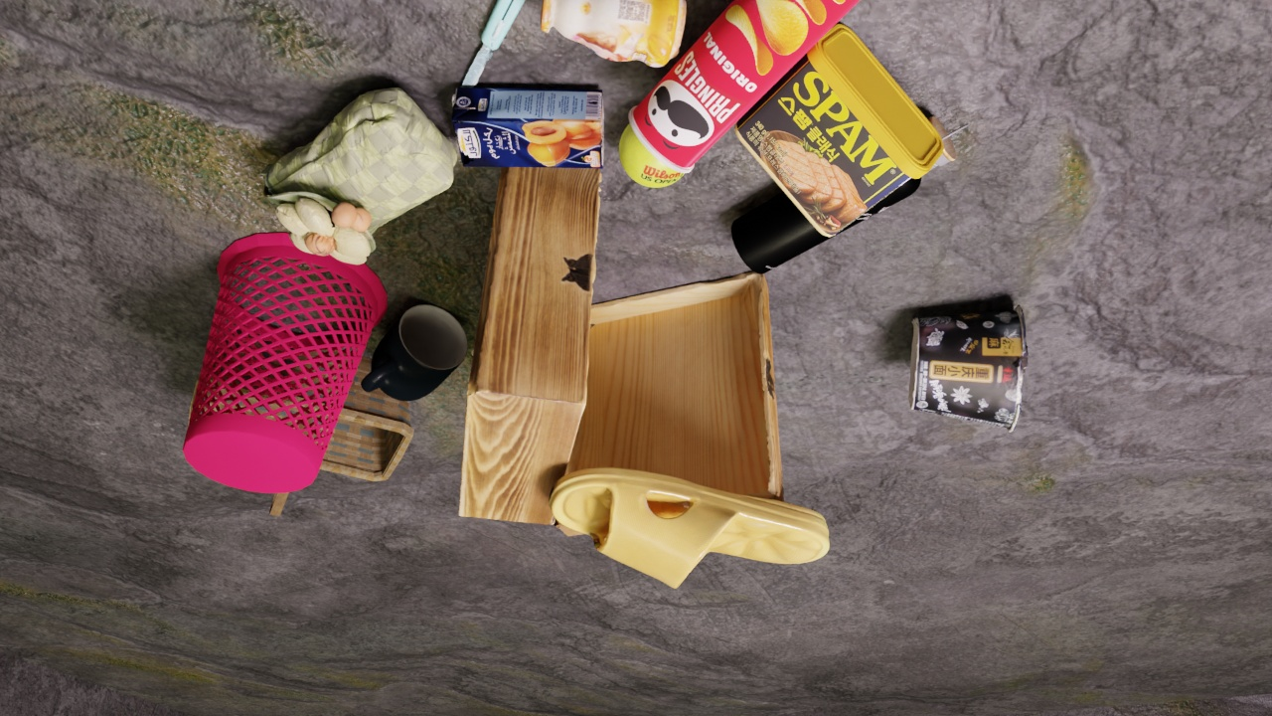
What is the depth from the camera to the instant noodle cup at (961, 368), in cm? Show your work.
Edge pixels: (1011, 308), (1011, 431)
Physical size across the view: about 13.6 cm
Size in the image = 431 - 308 = 123 px
Focal length: about 910 px
Distance = focal length * physical size / size in the image = 910 * 13.6 / 123 = 100.6 cm
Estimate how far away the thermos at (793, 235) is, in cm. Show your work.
Edge pixels: (736, 250), (966, 129)
Physical size across the view: about 24.0 cm
Size in the image = sqrt((966 - 736)^2 + (250 - 129)^2) = 260 px
Distance = focal length * physical size / size in the image = 910 * 24.0 / 260 = 84.0 cm
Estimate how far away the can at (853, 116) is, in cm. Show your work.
Edge pixels: (807, 52), (922, 177)
Physical size across the view: about 14.0 cm
Size in the image = sqrt((922 - 807)^2 + (177 - 52)^2) = 170 px
Distance = focal length * physical size / size in the image = 910 * 14.0 / 170 = 74.9 cm
